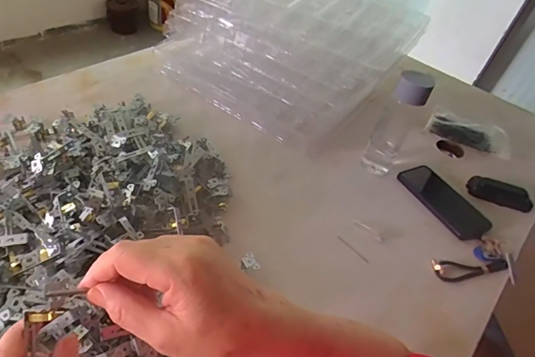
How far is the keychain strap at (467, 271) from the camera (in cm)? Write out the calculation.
Edges: (431, 267), (507, 267)
Real size ≈ 12.0 cm
Size in the image = 507 - 431 = 76 px
Focal length ≈ 390 px
Depth = focal length * real size / size in the image = 390 * 12.0 / 76 = 61.6 cm
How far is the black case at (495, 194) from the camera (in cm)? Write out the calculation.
Edges: (466, 184), (533, 204)
Real size ≈ 13.3 cm
Size in the image = sqrt((533 - 466)^2 + (204 - 184)^2) = 70 px
Depth = focal length * real size / size in the image = 390 * 13.3 / 70 = 74.1 cm
